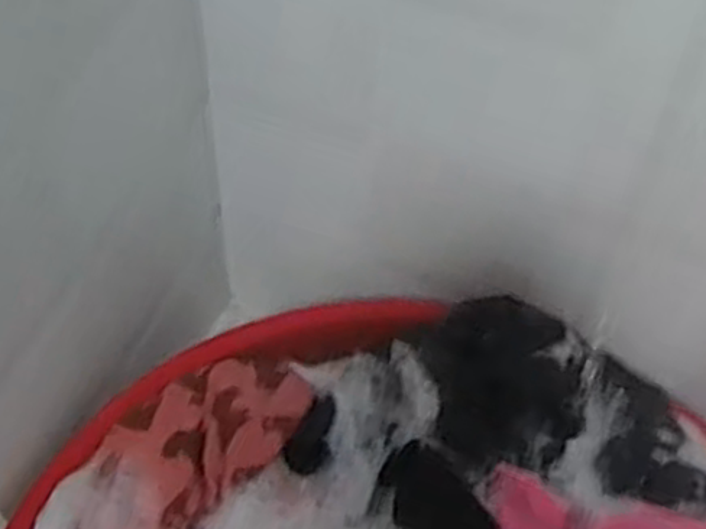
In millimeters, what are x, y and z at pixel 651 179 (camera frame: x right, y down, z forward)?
(205, -57, 709)

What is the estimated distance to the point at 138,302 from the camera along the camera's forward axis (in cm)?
83.6

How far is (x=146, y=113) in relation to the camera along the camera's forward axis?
74.3cm

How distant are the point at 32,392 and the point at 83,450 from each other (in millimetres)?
55

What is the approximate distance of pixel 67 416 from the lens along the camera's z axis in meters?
0.784

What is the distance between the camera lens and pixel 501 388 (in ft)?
2.444

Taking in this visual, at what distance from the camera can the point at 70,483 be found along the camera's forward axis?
0.713m

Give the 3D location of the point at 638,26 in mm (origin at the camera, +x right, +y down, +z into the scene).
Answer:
(172, -143, 625)

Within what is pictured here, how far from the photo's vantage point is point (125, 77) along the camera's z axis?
0.698 m

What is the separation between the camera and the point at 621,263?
0.783m

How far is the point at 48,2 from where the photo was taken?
22.89 inches

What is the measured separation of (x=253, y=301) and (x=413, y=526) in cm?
37.1

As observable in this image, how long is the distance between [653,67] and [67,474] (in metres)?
0.476

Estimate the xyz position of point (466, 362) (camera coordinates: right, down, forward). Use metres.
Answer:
(0.085, 0.074, 0.767)

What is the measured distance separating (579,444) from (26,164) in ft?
1.397

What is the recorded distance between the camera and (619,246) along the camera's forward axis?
769mm

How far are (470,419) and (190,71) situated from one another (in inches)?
13.22
